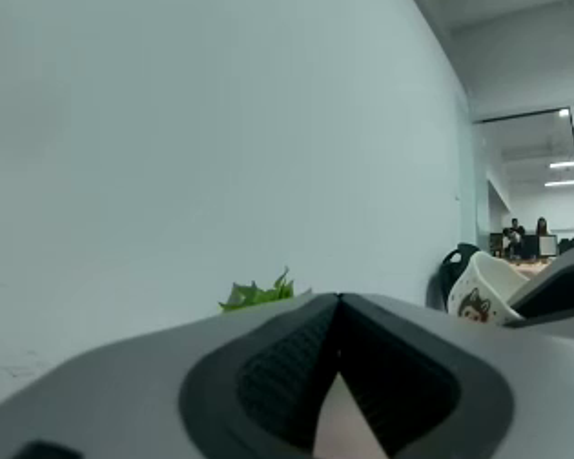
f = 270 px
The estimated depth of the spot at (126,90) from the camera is 347 mm.
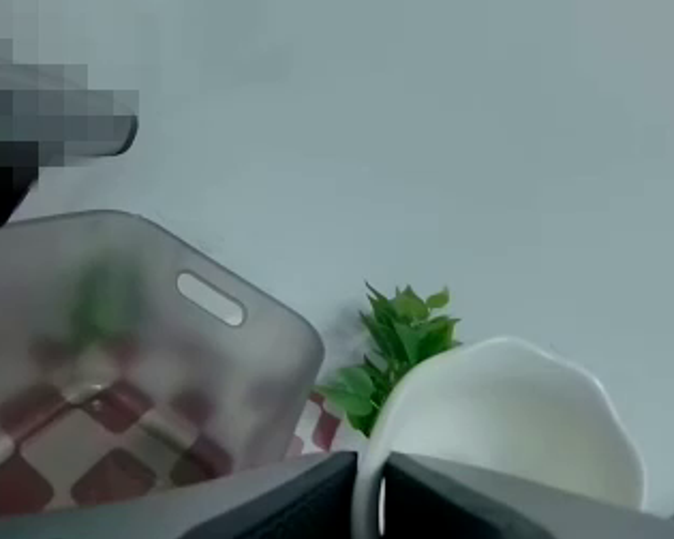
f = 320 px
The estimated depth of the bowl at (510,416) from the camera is 114 mm.
